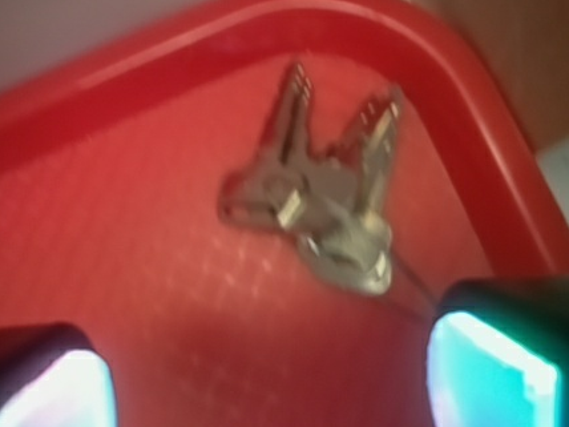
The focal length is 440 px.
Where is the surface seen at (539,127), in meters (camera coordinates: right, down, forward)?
(0.062, -0.021, 0.105)

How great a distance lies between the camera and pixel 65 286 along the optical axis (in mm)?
129

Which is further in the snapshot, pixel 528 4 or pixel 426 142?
pixel 426 142

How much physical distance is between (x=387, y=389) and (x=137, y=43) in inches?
4.69

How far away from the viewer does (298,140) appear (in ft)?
0.405

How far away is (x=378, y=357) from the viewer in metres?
0.122

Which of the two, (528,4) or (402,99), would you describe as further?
(402,99)

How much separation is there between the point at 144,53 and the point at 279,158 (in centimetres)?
4.9

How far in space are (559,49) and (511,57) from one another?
16 mm

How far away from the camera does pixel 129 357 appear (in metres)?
0.126

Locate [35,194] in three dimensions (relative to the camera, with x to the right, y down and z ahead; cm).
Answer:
(-7.8, -0.6, 13.4)

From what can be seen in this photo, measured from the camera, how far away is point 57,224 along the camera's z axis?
0.132 meters

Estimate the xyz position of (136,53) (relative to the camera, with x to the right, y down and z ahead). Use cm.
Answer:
(-4.2, -4.5, 12.0)

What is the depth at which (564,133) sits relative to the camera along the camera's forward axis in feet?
0.319

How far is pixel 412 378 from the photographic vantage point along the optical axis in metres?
0.121

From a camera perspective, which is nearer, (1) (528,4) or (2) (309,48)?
(1) (528,4)

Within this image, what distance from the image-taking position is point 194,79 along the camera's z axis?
0.132m

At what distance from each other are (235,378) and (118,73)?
92 millimetres

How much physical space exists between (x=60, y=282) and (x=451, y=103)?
0.124 meters

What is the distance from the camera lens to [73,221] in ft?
0.433

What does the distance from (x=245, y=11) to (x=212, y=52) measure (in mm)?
15
